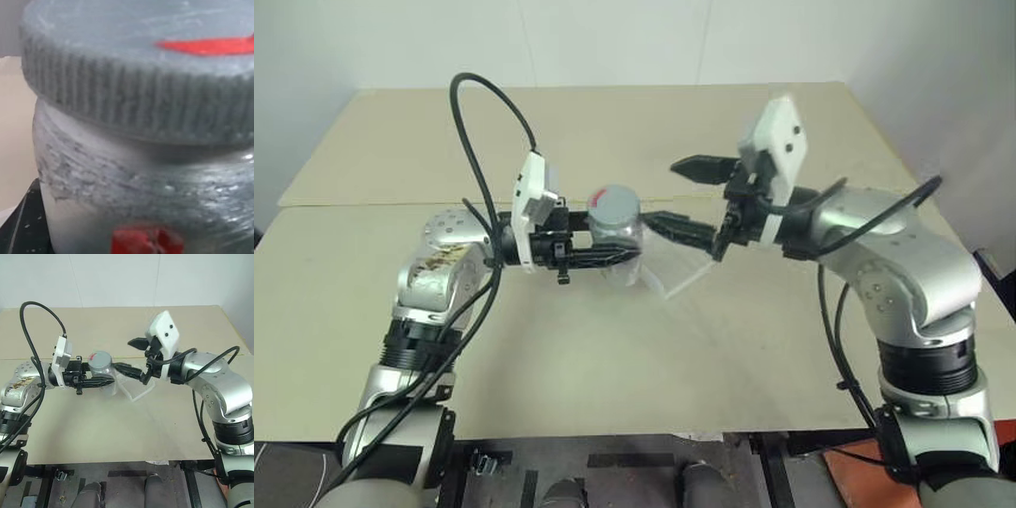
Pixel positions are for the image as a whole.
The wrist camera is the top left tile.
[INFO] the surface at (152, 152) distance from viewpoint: 0.052 m
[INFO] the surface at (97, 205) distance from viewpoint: 0.054 m
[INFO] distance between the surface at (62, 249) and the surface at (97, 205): 0.013 m
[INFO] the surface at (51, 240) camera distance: 0.063 m
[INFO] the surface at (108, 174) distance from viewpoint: 0.053 m
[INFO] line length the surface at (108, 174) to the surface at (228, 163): 0.017 m
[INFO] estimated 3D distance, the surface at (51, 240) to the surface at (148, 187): 0.023 m
